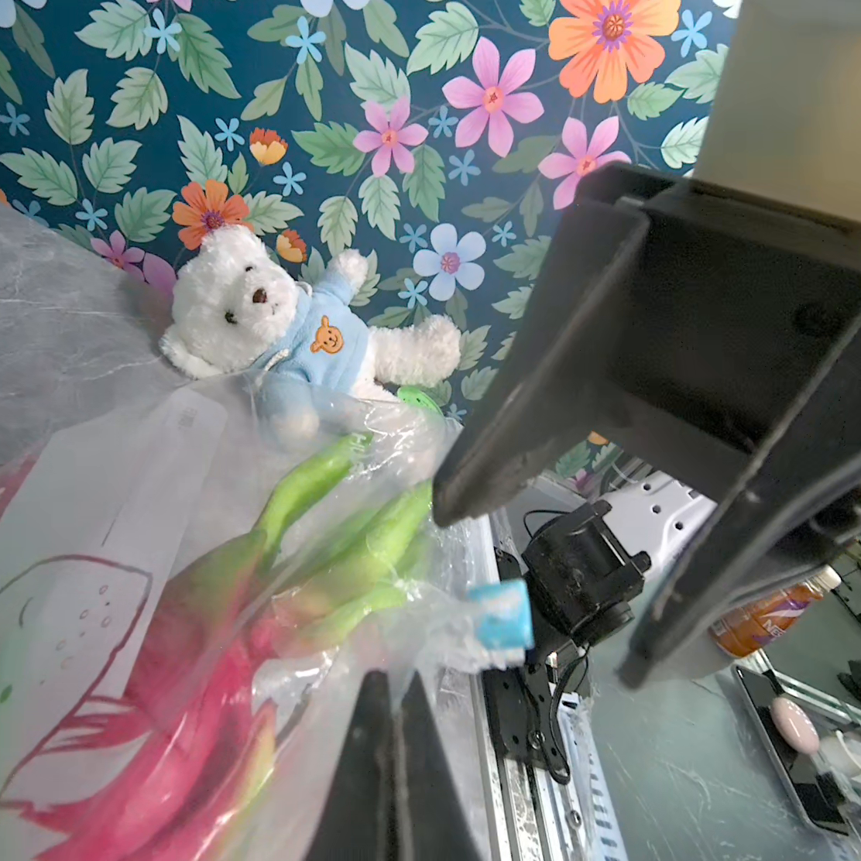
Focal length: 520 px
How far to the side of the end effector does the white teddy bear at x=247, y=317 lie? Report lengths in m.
Roughly 0.142 metres left for the white teddy bear at x=247, y=317.

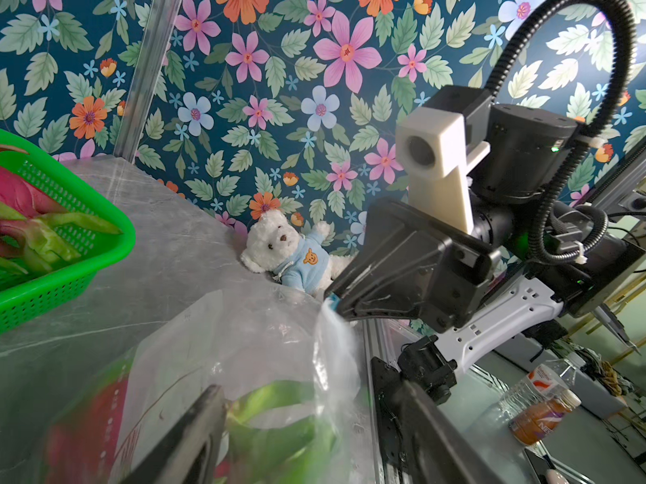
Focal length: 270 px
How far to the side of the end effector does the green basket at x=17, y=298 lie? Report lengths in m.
Roughly 0.253 metres left for the green basket at x=17, y=298.

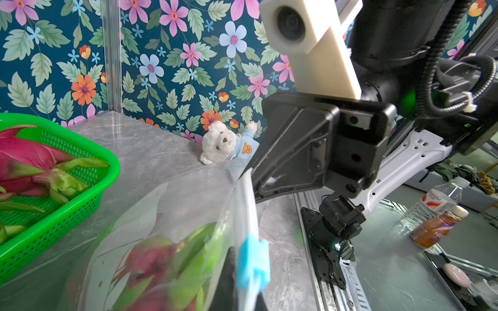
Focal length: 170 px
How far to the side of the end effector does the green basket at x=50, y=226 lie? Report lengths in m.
Roughly 0.246 metres left for the green basket at x=50, y=226.

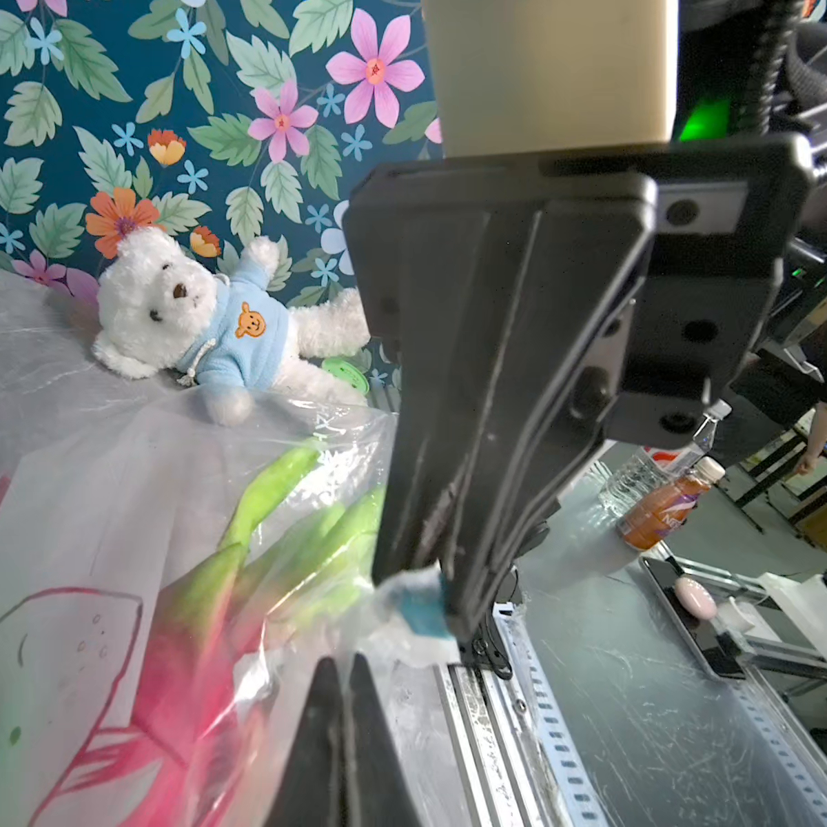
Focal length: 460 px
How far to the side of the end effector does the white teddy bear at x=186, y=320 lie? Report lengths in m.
Roughly 0.164 metres left for the white teddy bear at x=186, y=320.

